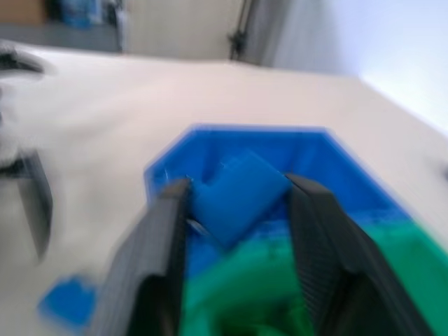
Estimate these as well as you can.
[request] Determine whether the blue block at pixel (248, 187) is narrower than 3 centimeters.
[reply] yes
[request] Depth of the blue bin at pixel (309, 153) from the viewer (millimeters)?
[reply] ~286 millimeters
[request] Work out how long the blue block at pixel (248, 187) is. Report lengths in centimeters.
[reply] ~2.9 centimeters
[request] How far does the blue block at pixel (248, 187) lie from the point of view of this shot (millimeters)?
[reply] ~90 millimeters
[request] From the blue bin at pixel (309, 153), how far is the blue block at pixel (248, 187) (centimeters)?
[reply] ~21.3 centimeters
